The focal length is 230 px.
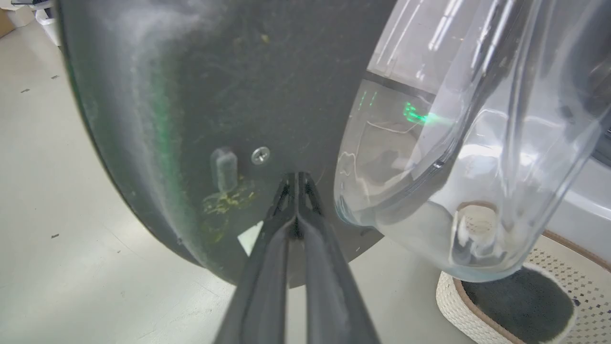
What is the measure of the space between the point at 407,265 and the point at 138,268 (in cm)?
69.7

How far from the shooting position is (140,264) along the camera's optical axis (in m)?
0.62

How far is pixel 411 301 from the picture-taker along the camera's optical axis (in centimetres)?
50.9

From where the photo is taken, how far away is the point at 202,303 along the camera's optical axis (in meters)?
0.54

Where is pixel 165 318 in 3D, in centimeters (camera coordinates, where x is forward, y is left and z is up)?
(52.5, 31.7, -35.2)

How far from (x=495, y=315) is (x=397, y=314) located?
0.599ft

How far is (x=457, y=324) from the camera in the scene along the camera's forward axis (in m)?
0.45

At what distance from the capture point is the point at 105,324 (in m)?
0.52

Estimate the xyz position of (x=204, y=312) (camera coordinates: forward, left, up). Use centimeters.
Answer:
(53.1, 22.9, -33.7)

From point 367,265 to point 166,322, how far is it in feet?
1.60

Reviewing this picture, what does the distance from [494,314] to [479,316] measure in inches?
4.59

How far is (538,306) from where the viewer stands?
380 millimetres

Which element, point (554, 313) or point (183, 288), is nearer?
point (554, 313)

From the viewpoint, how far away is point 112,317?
0.53 m

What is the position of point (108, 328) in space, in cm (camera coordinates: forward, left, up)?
(51.5, 45.3, -37.6)

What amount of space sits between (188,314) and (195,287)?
0.06 m

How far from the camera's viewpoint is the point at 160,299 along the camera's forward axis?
1.824 ft

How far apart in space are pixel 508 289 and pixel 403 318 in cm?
20.7

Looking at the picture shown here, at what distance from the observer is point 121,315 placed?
0.53m
